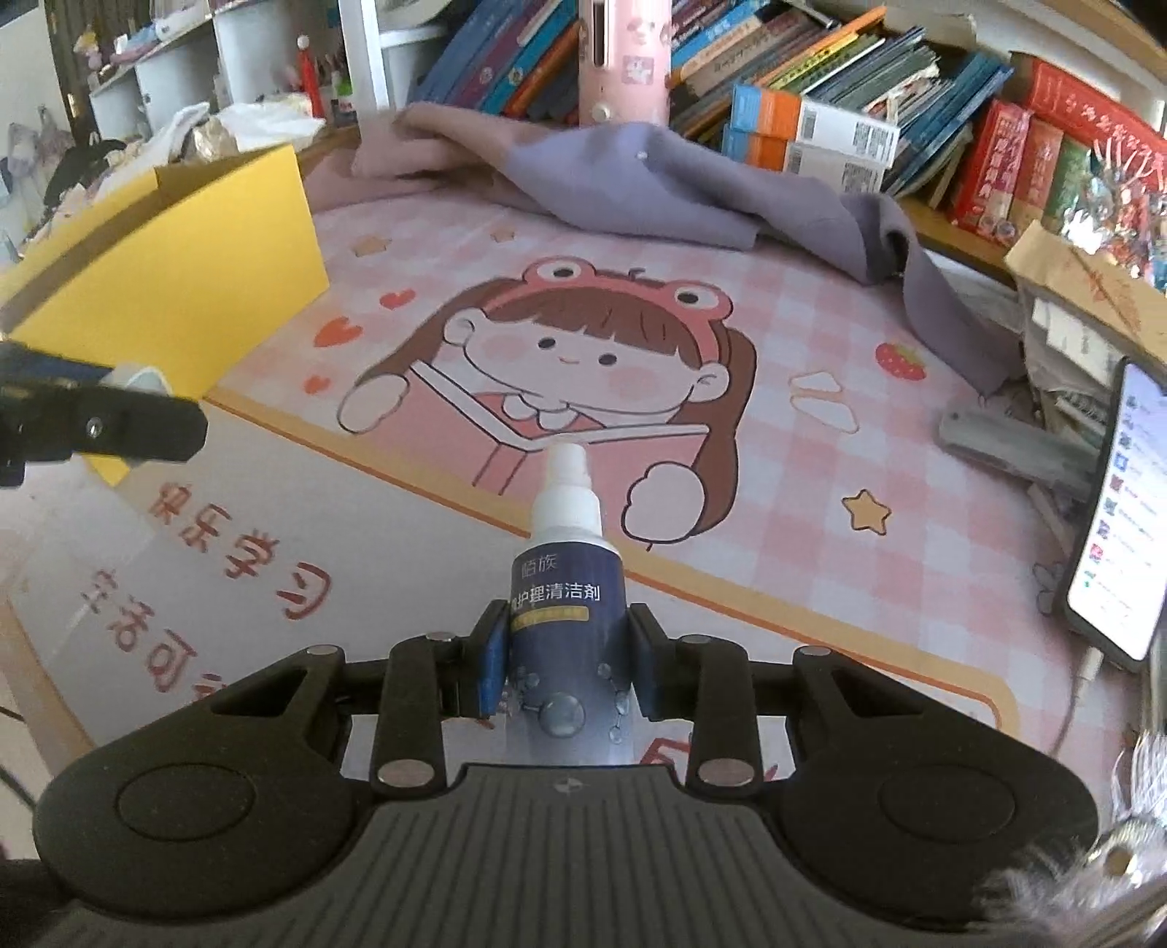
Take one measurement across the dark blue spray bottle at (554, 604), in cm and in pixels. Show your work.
Physical span: about 2.8 cm
Edge pixels: (509, 605), (627, 604)
Span in the image = sqrt((627 - 509)^2 + (605 - 604)^2) = 118 px
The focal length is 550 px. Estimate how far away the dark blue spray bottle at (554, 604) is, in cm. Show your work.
Depth = focal length * physical span / span in the image = 550 * 2.8 / 118 = 13.1 cm
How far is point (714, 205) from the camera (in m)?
0.365
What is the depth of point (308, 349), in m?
0.306
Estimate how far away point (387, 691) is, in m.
0.074
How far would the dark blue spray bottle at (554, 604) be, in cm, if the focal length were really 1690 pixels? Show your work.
Depth = focal length * physical span / span in the image = 1690 * 2.8 / 118 = 40.1 cm
